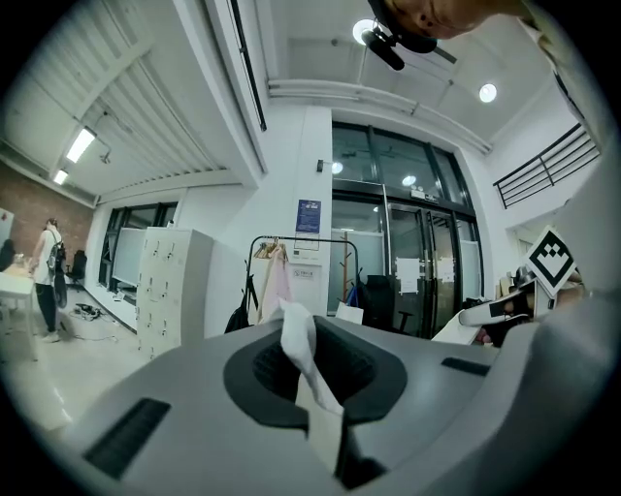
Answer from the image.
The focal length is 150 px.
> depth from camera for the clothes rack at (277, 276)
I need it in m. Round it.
Roughly 1.2 m from the viewpoint.
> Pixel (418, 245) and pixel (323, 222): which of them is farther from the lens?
Pixel (418, 245), by depth.
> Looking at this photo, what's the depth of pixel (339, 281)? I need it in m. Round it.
2.1 m.
